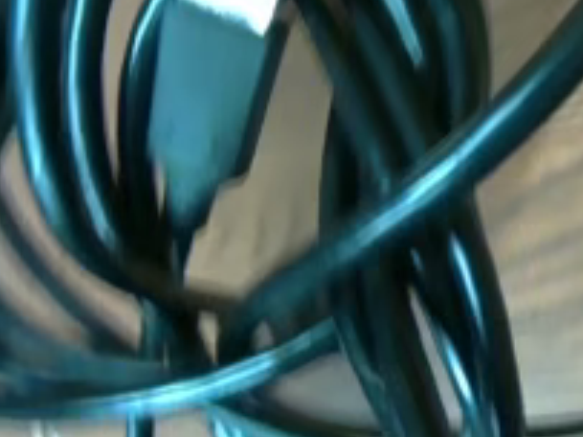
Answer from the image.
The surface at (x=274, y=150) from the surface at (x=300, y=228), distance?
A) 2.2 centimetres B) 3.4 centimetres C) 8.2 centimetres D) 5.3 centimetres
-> B
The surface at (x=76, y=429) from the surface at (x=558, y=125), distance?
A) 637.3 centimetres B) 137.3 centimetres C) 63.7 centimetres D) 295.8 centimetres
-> C
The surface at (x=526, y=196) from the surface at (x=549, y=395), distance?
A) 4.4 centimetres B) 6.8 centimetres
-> B
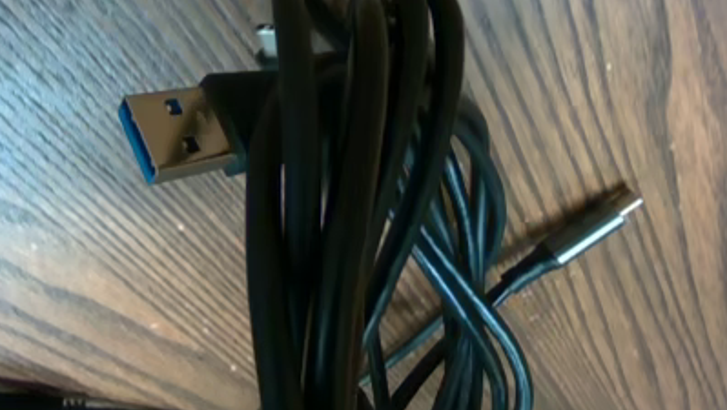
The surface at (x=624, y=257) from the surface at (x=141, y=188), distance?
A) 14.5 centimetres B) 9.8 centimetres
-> A
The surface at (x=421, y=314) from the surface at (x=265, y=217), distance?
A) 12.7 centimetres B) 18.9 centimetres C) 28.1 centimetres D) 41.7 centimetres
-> A
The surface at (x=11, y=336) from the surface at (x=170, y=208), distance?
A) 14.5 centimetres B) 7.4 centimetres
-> B
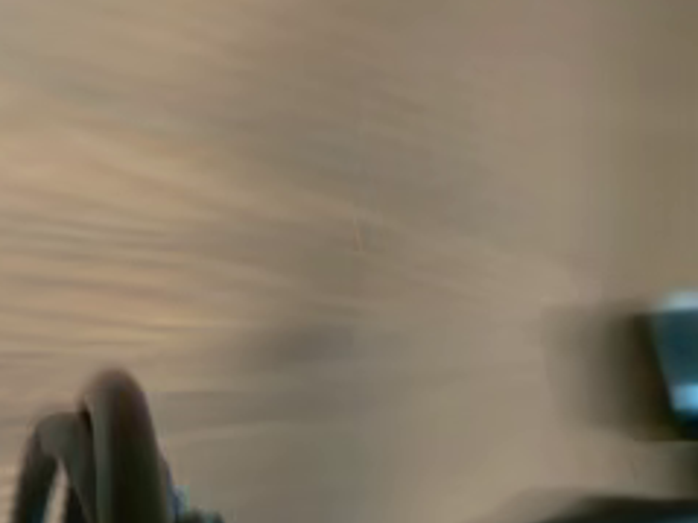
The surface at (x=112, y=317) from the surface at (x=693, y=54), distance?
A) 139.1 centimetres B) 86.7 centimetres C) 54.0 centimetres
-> B
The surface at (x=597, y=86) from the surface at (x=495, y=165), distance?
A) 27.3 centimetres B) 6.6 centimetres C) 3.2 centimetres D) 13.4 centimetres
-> A
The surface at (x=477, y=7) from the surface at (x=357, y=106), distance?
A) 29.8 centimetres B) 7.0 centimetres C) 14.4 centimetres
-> C
